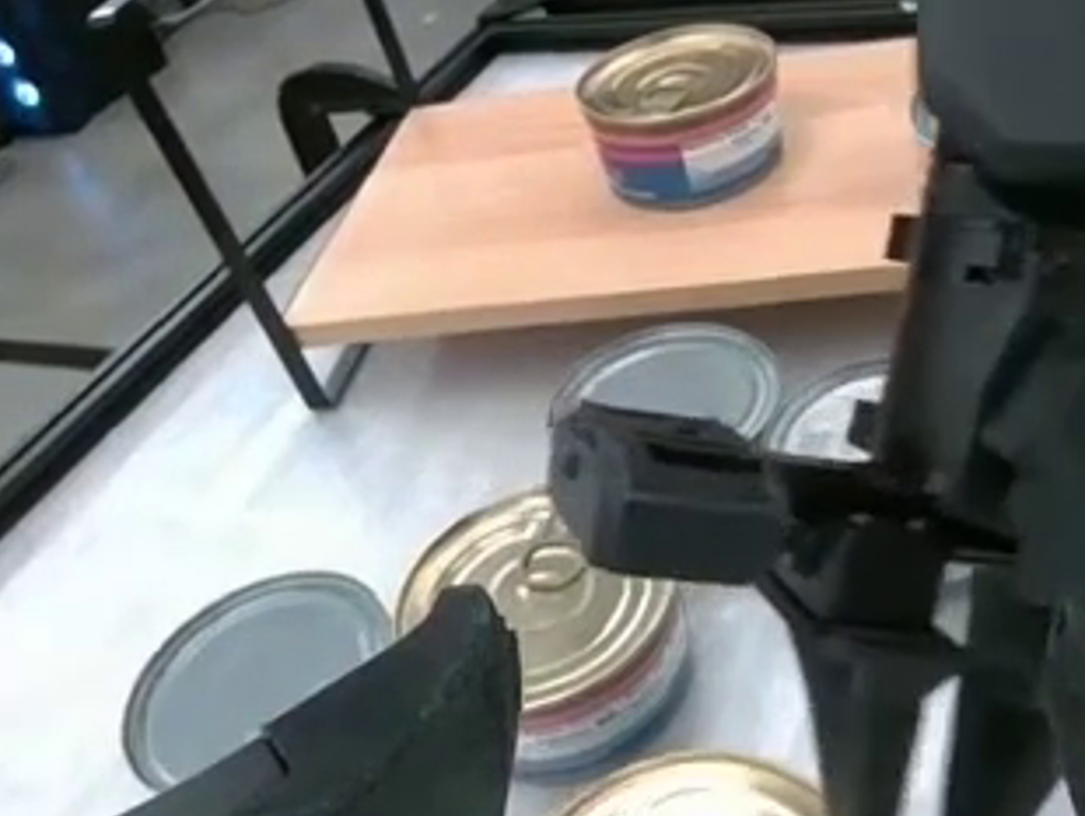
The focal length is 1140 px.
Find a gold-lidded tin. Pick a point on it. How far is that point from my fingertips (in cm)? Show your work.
Where the fingertips would meet: pixel (780, 648), depth ~ 11.0 cm
Gold-lidded tin: pixel (600, 628), depth ~ 33.4 cm
Forward = object depth - fingertip depth = 33.4 - 11.0 = 22.4 cm
Right of the fingertips ~ -3.2 cm
Down from the fingertips ~ 3.3 cm
Distance = sqrt(forward**2 + right**2 + down**2) = sqrt(22.4**2 + (-3.2)**2 + 3.3**2) = 22.9 cm
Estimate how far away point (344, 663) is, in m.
0.360
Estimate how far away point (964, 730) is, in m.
0.267
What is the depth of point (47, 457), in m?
0.510
